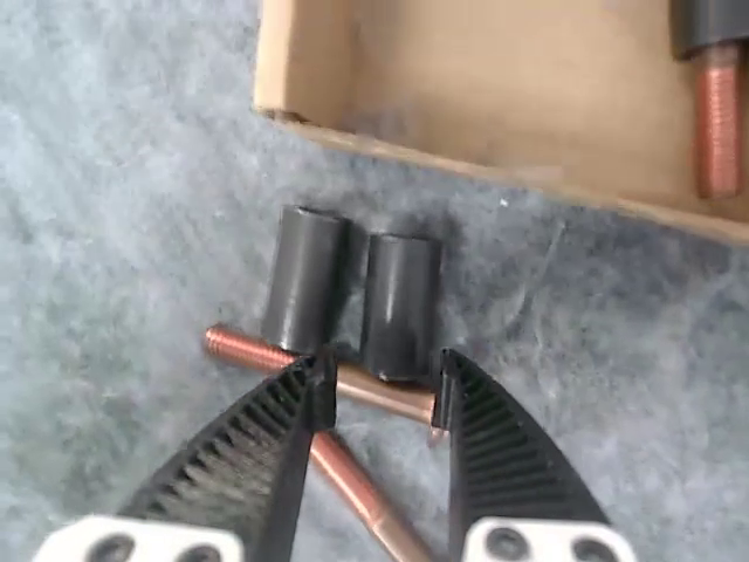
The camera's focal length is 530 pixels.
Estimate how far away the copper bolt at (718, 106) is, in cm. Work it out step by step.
True span ≈ 3.5 cm
Endpoints: (718, 45), (719, 197)
Span in the image = √((719 - 718)² + (197 - 45)²) = 152 px
Depth = focal length · true span / span in the image = 530 · 3.5 / 152 = 12.2 cm
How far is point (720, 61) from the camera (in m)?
0.123
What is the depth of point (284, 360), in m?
0.156
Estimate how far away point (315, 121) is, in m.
0.123
